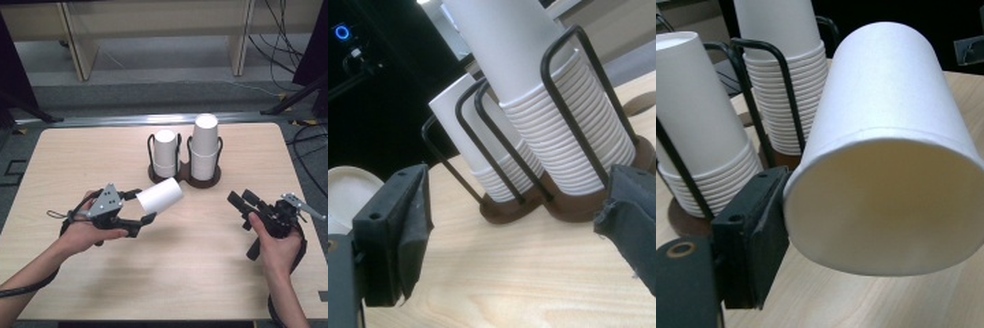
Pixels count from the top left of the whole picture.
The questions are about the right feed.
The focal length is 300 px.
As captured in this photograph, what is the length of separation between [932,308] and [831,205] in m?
0.142

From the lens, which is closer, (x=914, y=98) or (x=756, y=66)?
(x=914, y=98)

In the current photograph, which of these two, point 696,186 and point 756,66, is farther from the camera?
point 756,66

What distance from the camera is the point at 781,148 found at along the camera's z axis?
314 millimetres

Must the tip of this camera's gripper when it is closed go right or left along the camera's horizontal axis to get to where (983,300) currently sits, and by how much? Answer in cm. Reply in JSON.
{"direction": "right", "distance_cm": 7.7}

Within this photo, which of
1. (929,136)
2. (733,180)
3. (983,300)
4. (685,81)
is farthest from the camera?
(733,180)

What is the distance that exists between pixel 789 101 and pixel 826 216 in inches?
7.52

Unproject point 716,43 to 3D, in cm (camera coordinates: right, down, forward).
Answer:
(-7.5, -8.9, 23.0)

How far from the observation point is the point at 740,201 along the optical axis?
0.077 meters

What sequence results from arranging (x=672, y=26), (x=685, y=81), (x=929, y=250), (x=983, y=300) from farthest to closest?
1. (x=672, y=26)
2. (x=685, y=81)
3. (x=983, y=300)
4. (x=929, y=250)

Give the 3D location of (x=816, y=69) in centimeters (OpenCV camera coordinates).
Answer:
(-0.2, -8.6, 27.0)

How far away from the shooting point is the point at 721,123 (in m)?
0.229

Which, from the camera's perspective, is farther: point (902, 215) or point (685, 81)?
point (685, 81)

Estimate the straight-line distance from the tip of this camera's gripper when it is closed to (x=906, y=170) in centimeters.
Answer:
4.5

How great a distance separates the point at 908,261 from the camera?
8.7 cm

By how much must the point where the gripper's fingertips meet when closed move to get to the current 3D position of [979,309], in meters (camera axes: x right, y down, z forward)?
(0.072, 0.082, 0.058)

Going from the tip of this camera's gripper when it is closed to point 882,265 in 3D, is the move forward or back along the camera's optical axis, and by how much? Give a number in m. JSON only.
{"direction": "back", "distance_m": 0.021}

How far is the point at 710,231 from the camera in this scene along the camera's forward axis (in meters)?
0.247

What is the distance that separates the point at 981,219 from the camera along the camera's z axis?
7.3cm

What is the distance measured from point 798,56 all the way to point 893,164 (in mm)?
212

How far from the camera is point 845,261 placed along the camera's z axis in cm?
9.1

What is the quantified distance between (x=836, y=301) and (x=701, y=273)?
0.154 metres

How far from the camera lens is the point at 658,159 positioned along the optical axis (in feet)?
0.804

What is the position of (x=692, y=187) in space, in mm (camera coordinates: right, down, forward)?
(-87, 17, 219)

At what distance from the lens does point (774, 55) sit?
0.234 metres

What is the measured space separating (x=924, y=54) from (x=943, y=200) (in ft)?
0.193

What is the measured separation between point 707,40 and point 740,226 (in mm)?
1817
